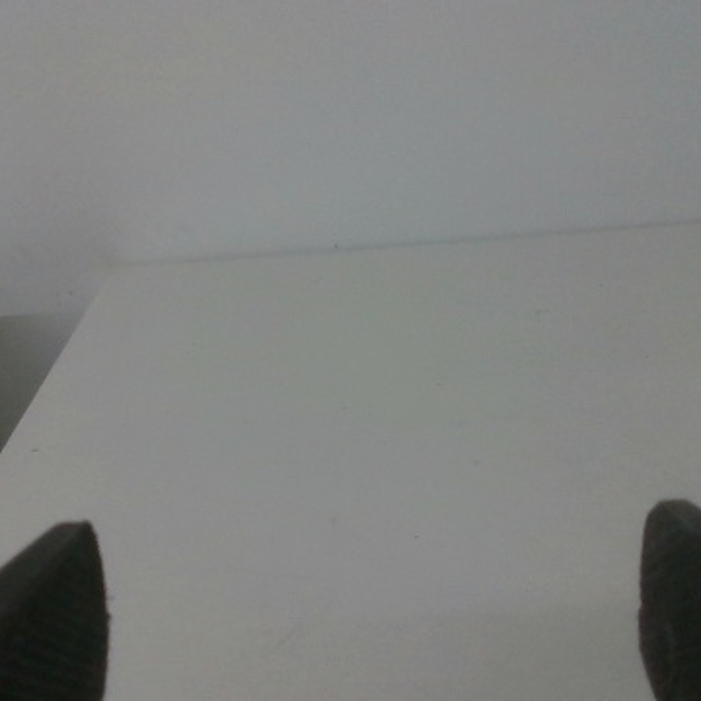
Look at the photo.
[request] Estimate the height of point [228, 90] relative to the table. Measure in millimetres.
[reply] About 123 millimetres
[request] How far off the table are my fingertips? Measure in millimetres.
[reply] About 165 millimetres
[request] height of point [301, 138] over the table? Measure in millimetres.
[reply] About 86 millimetres
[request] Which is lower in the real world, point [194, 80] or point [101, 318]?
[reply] Point [101, 318]
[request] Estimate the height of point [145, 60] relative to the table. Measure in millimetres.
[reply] About 147 millimetres
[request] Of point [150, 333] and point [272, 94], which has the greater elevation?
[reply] Point [272, 94]
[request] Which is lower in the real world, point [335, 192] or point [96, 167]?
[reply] Point [335, 192]
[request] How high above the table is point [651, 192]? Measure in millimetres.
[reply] About 26 millimetres
